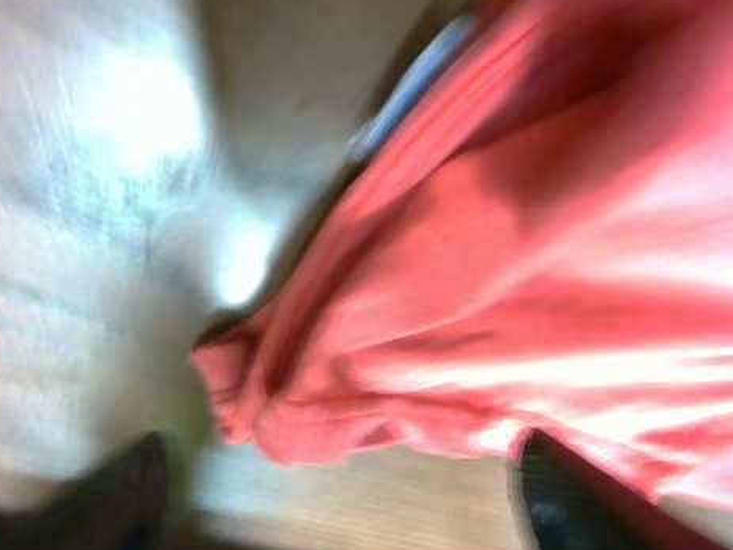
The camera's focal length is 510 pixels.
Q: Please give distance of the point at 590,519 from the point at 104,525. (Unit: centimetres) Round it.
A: 6
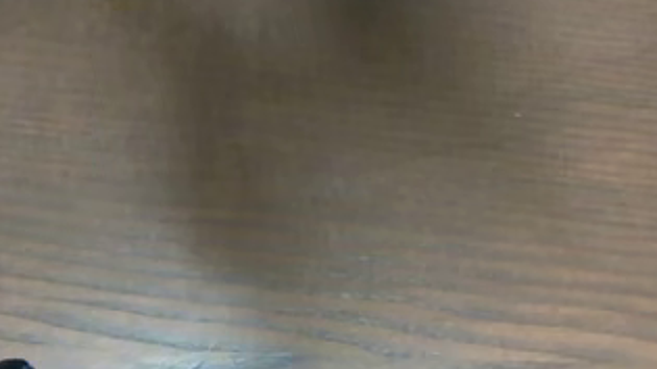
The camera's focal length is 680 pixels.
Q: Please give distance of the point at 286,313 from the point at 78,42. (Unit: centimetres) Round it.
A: 13
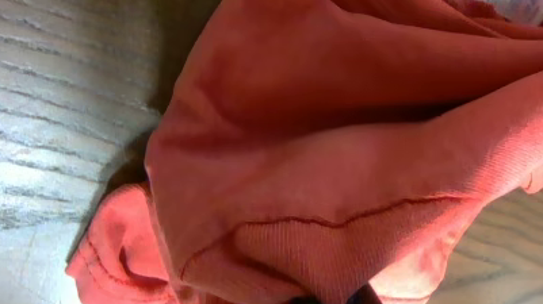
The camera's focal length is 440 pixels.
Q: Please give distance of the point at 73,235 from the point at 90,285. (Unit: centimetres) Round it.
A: 2
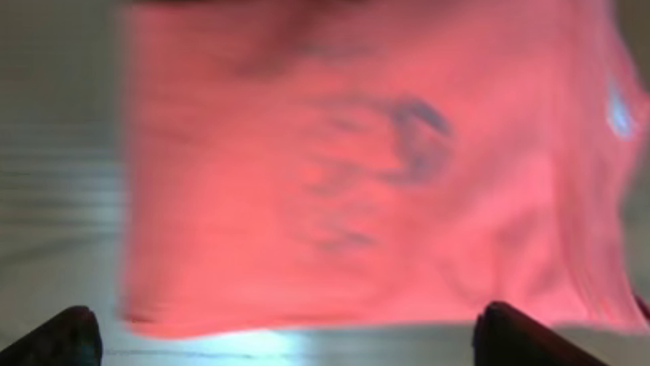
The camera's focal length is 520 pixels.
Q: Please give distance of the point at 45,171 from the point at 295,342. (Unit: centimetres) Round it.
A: 16
